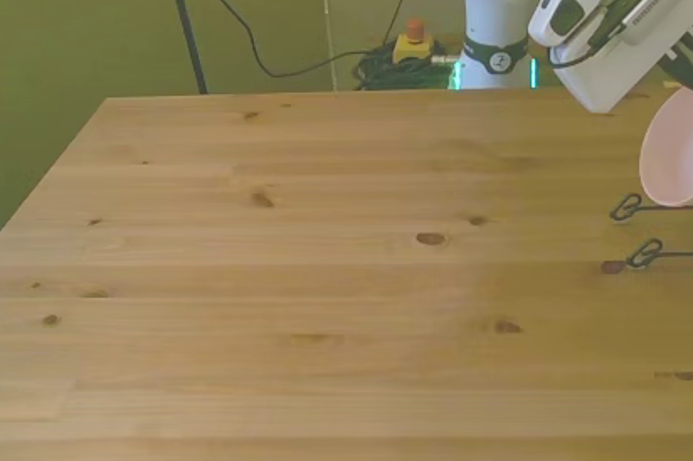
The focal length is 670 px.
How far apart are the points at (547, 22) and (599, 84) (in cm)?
7.6
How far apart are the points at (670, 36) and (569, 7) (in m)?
0.100
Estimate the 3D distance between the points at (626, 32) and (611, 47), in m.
0.018
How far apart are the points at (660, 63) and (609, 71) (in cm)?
4.8
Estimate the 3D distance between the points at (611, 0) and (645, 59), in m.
0.062
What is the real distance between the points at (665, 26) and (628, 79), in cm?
5.6
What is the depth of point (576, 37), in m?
0.582
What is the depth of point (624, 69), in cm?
59.7
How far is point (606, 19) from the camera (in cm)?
58.4
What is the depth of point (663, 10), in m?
0.586
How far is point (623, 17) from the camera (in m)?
0.590
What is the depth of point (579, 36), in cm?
58.1
